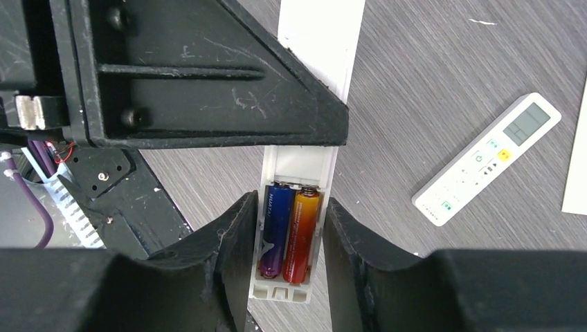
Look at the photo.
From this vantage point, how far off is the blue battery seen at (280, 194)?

12.3 centimetres

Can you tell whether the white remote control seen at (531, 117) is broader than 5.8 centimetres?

no

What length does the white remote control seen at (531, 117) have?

14.8 centimetres

